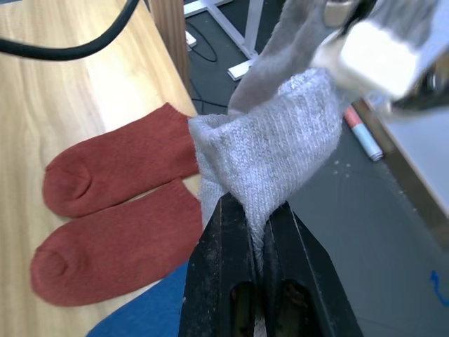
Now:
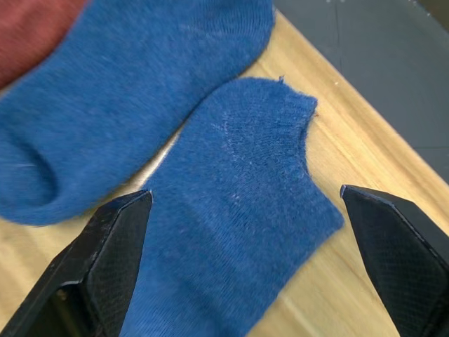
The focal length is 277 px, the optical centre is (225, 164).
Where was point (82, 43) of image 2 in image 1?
[168, 300]
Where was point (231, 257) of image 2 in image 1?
out of view
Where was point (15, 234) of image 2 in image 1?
out of view
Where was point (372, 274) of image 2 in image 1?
on the gripper
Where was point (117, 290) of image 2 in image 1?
on the gripper
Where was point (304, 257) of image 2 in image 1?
out of view
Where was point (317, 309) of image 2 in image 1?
out of view
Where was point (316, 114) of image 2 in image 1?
out of view
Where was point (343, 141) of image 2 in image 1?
out of view
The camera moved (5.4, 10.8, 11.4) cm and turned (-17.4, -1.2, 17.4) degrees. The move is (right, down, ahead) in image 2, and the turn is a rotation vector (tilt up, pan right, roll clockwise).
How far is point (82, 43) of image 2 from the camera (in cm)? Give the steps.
Match in image 1: (168, 300)
Lens distortion: small
With the camera's turn undone = (168, 300) rotated by (17.4, 1.2, -17.4) degrees = (206, 216)
Parallax in y = 216 − 43 = 173 px
Pixels from centre = 216 − 164 = 52 px
Depth = (focal length × move down − pixels from centre × move ahead) ÷ parallax = (277 × 10.8 − 52 × 11.4) ÷ 173 = (2991.6 − 592.8) ÷ 173 = 2398.8 ÷ 173 = 13.9 cm
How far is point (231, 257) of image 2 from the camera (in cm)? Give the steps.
Match in image 1: out of view, so can't triangulate
Depth by eye ≈ 12.3 cm
